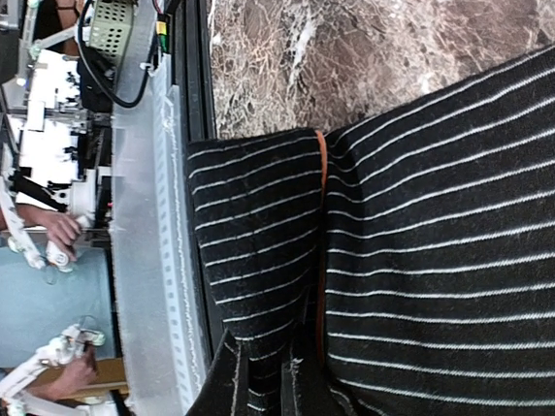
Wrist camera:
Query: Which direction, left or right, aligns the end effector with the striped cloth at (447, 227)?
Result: Right.
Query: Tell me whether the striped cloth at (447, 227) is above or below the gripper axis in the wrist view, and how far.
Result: 2.1 inches up.
